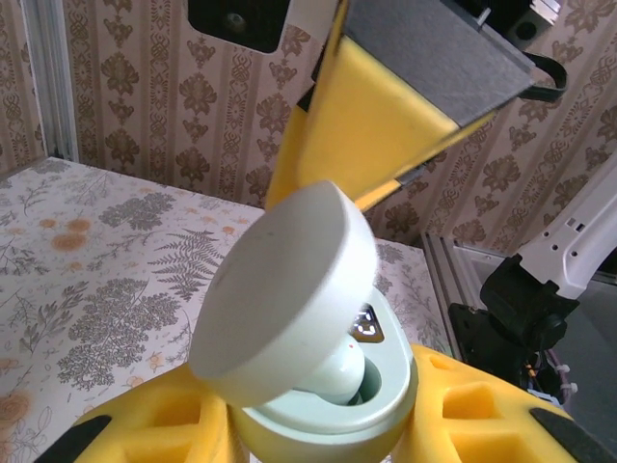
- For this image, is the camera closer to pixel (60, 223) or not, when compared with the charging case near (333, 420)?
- Nope.
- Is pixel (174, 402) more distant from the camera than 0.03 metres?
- Yep.
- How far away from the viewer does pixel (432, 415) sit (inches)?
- 2.4 inches.
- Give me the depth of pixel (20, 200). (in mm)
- 552 millimetres.
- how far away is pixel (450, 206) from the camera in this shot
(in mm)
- 723 millimetres.
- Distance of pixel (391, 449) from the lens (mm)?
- 68 millimetres.
